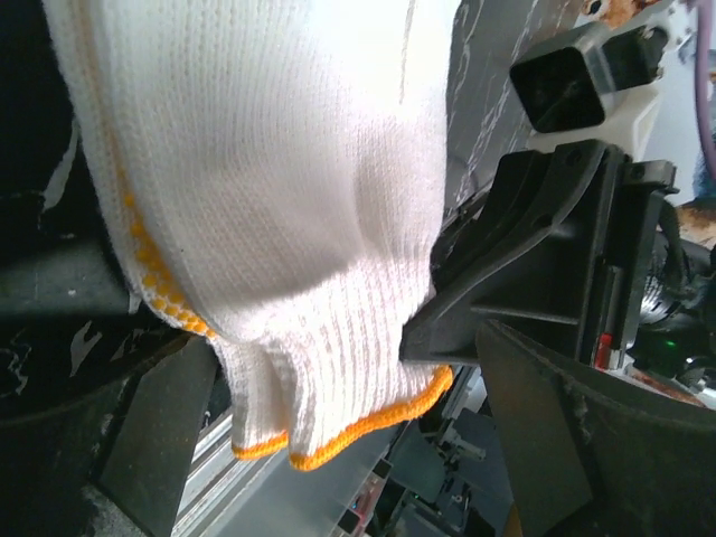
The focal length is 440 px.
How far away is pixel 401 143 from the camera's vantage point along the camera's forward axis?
15.4 centimetres

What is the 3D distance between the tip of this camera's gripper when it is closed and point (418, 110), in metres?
0.08

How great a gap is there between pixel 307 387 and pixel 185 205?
6.8 cm

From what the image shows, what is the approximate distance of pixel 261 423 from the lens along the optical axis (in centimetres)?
14.4

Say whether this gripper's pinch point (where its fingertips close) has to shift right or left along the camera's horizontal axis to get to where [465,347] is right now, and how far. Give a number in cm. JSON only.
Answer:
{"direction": "right", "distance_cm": 4.6}

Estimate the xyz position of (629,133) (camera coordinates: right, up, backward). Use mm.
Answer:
(127, 63, -197)

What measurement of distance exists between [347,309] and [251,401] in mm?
42

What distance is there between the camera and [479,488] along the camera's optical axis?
11.602 ft

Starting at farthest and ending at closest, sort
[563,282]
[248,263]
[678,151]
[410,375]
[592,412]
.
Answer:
[678,151], [563,282], [410,375], [248,263], [592,412]

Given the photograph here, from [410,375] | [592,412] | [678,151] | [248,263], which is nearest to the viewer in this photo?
[592,412]

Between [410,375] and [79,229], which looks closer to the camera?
[79,229]

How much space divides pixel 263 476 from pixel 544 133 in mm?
255

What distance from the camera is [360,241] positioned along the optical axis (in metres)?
0.14

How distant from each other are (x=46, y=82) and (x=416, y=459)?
2023 millimetres

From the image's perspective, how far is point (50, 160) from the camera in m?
0.08

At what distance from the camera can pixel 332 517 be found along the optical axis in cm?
60.6

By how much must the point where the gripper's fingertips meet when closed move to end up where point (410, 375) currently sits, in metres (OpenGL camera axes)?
(0.023, -0.020, -0.015)

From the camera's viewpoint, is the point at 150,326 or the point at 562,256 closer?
the point at 150,326

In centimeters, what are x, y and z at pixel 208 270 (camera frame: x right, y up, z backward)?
(-3.2, 0.1, -10.0)

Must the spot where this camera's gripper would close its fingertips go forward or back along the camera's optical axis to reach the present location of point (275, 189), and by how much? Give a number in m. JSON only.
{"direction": "back", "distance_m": 0.038}

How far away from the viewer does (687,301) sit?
0.22m

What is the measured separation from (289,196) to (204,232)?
0.03 m

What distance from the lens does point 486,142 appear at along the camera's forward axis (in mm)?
393

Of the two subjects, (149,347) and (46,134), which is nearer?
(46,134)

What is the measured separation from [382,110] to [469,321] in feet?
0.28

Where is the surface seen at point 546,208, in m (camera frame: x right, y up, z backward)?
(0.082, 0.027, -0.182)

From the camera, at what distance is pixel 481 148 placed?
38.9cm
